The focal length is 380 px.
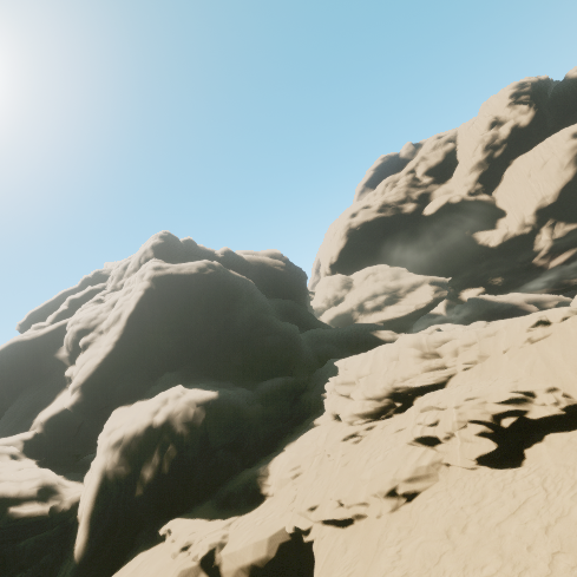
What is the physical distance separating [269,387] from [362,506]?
62.3 feet

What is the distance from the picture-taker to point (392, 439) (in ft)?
58.6

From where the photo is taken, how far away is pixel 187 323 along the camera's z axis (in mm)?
38480

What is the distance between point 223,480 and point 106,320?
80.9 feet

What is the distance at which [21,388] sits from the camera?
41243 mm

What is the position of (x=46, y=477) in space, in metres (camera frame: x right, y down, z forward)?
(-15.90, 12.44, 23.57)

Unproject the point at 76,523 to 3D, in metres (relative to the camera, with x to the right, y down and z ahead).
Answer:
(-13.29, 14.70, 22.45)

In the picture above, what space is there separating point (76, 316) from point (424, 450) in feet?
137

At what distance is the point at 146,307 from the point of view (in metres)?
39.5

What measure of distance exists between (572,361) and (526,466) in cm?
481

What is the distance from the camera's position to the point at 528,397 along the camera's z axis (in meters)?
14.7

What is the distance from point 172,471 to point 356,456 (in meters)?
11.4

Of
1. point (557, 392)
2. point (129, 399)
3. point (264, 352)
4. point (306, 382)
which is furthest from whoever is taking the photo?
point (264, 352)

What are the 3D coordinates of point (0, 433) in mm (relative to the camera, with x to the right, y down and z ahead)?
(-26135, 13240, 32457)

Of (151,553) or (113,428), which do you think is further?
(113,428)

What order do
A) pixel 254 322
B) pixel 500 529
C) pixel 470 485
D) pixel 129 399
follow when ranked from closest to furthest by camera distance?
1. pixel 500 529
2. pixel 470 485
3. pixel 129 399
4. pixel 254 322

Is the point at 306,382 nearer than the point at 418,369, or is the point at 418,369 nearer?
the point at 418,369

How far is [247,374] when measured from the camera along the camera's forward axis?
36.8 metres

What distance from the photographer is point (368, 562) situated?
11.4 m

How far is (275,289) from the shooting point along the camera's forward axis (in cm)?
6341

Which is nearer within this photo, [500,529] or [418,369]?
[500,529]

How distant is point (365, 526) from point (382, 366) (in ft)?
38.0

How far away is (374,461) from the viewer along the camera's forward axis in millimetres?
16168
